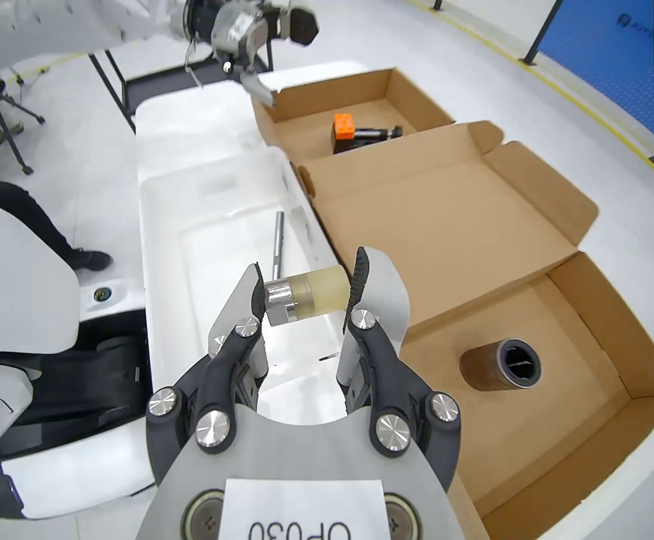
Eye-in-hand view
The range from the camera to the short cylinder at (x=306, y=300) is 12 cm.
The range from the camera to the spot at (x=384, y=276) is 10 cm.
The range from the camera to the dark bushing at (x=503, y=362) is 24 cm.
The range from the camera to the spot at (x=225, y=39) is 30 cm.
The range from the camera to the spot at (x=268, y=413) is 28 cm.
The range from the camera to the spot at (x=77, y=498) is 48 cm.
